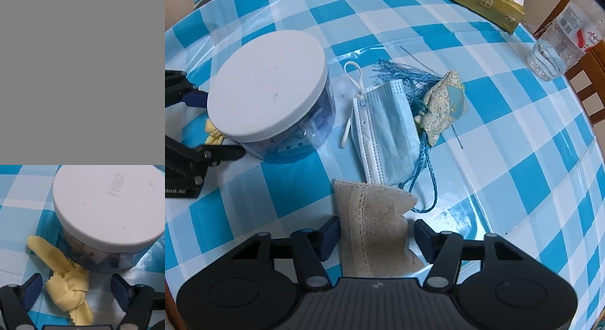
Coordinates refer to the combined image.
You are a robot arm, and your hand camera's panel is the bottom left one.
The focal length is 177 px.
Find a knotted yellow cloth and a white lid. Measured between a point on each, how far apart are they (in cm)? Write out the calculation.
Knotted yellow cloth: pixel (66, 284), depth ≈ 14.1 cm
White lid: pixel (113, 199), depth ≈ 12.3 cm
Offset in the image plane ≈ 7.5 cm
Depth offset = 14.1 - 12.3 = 1.8 cm
Straight-line distance = sqrt(offset in the image plane^2 + depth offset^2) = sqrt(7.5^2 + 1.8^2) = 7.7 cm
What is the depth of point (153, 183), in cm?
13.2
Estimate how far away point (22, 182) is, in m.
0.228
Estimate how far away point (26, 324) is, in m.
0.061
